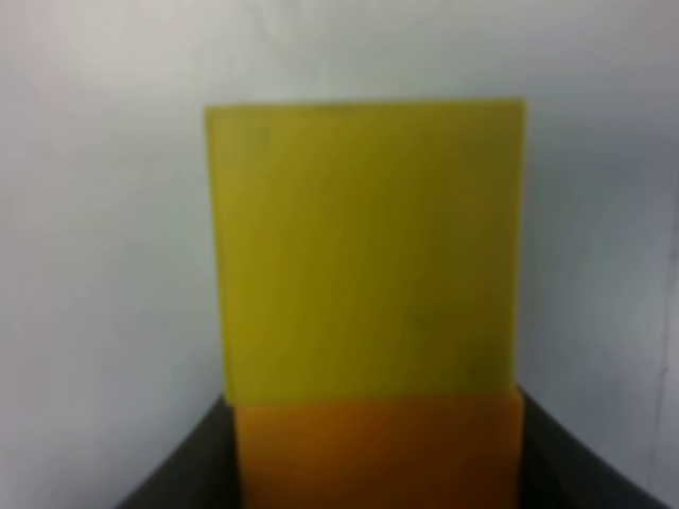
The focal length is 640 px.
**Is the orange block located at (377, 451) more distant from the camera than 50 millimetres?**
Yes.

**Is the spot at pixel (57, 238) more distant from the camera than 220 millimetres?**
No.

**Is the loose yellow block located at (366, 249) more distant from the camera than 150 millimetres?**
No.

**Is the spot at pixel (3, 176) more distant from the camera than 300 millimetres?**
No.

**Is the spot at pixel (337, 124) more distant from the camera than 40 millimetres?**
Yes.

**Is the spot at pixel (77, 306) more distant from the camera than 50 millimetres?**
Yes.

